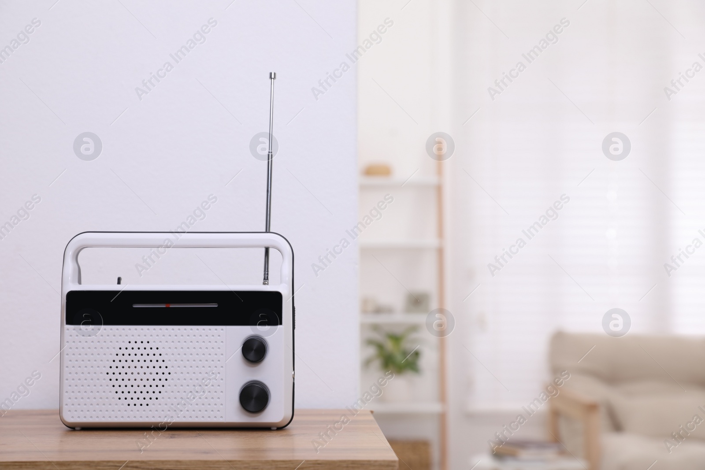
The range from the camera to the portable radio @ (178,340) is 812 millimeters.
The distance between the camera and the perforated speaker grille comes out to 811 millimeters.
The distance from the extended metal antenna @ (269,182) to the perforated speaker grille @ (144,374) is 246 millimeters.
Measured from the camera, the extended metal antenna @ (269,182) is 879 millimeters away.
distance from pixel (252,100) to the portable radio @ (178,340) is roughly 315 millimeters
